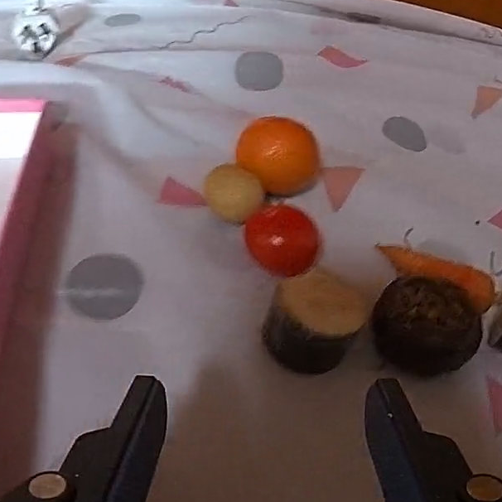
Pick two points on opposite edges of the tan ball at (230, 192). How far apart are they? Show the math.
Real span ≈ 2.3 cm
Endpoints: (212, 212), (250, 173)
Span in the image = √((250 - 212)² + (212 - 173)²) = 54 px
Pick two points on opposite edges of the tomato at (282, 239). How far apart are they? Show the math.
Real span ≈ 2.8 cm
Endpoints: (256, 262), (310, 217)
Span in the image = √((310 - 256)² + (262 - 217)²) = 70 px
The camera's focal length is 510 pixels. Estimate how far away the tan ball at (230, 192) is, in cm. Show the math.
Depth = focal length × real span / span in the image = 510 × 2.3 / 54 = 21.7 cm
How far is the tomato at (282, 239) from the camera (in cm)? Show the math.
Depth = focal length × real span / span in the image = 510 × 2.8 / 70 = 20.4 cm
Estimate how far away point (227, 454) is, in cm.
15.0
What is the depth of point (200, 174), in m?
0.241
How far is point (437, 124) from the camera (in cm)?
32.2
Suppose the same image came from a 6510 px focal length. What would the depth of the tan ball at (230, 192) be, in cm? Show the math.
Depth = focal length × real span / span in the image = 6510 × 2.3 / 54 = 277.3 cm
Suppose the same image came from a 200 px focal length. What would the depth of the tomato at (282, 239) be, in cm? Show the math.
Depth = focal length × real span / span in the image = 200 × 2.8 / 70 = 8.0 cm
